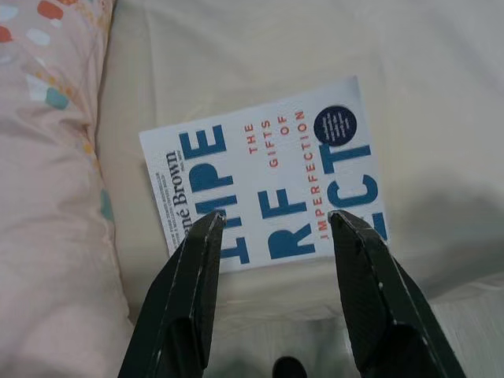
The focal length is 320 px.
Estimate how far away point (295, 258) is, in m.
0.292
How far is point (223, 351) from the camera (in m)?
0.718
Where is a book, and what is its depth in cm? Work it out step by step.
Location: (277, 164)
Edges: (159, 214), (374, 157)
Span in the image = sqrt((374 - 159)^2 + (214 - 157)^2) = 222 px
Real span ≈ 20.4 cm
Depth = focal length * real span / span in the image = 320 * 20.4 / 222 = 29.4 cm
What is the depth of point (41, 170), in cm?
28.6
